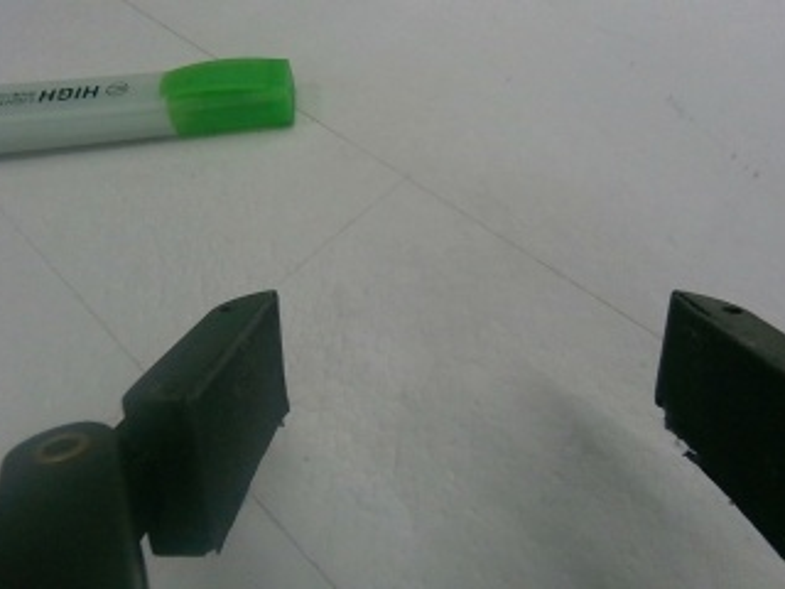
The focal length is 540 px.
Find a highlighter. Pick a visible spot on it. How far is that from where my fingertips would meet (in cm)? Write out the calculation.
Where the fingertips would meet: at (465, 325), depth ≈ 11.2 cm
Highlighter: at (106, 104), depth ≈ 17.3 cm
Ahead = object depth - fingertip depth = 17.3 - 11.2 = 6.1 cm
Right of the fingertips ≈ -11.2 cm
Down from the fingertips ≈ -6.8 cm
Total distance = √(ahead² + right² + down²) = √(6.1² + (-11.2)² + (-6.8)²) = 14.5 cm
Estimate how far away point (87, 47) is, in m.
0.214
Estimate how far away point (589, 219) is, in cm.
15.9
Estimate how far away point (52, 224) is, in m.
0.163
